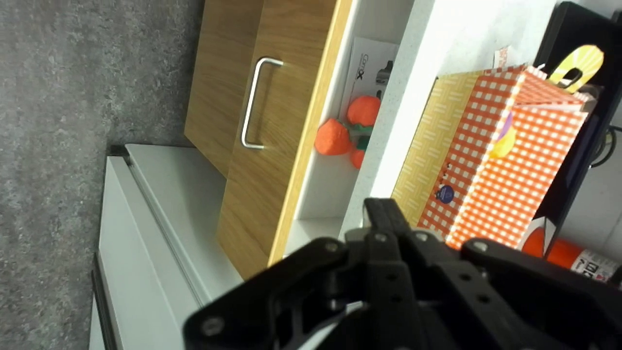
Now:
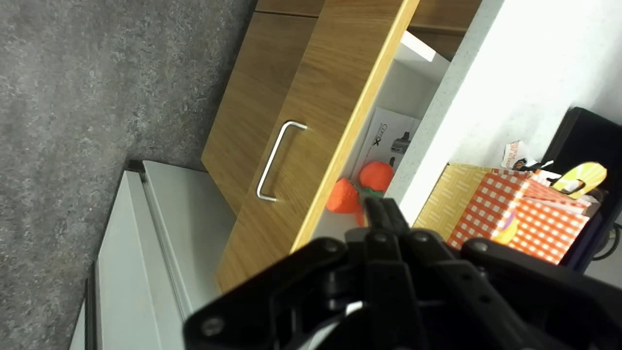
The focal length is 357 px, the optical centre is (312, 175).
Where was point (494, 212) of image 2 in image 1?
[492, 114]
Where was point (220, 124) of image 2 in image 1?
[197, 93]
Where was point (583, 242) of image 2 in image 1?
[583, 142]
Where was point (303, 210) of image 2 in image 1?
[293, 149]
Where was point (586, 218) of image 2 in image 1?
[584, 114]
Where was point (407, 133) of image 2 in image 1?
[390, 62]
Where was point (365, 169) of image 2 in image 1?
[352, 106]
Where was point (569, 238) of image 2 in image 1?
[569, 138]
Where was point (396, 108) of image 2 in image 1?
[375, 35]
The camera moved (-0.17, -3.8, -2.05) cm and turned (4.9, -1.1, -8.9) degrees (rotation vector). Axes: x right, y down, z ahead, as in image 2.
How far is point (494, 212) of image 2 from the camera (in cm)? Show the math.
Match in image 1: (492, 114)
Lens distortion: small
With the camera's turn undone = (492, 114) rotated by (-4.9, 1.1, 8.9) degrees = (504, 174)
Disparity in y = 174 - 212 = -38 px
Pixels from centre = 174 - 175 = -1 px
Depth = (focal length * move down - pixels from centre * move ahead) / disparity = (357 * (-3.8) - (-1) * (-2.05)) / (-38) = (-1356.6 - 2.05) / (-38) = -1358.65 / (-38) = 35.8 cm
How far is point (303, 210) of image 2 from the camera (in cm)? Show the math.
Match in image 1: (293, 149)
Lens distortion: small
With the camera's turn undone = (293, 149) rotated by (-4.9, 1.1, 8.9) degrees = (302, 177)
Disparity in y = 177 - 210 = -33 px
Pixels from centre = 177 - 175 = 2 px
Depth = (focal length * move down - pixels from centre * move ahead) / disparity = (357 * (-3.8) - 2 * (-2.05)) / (-33) = (-1356.6 - (-4.1)) / (-33) = -1352.5 / (-33) = 41.0 cm
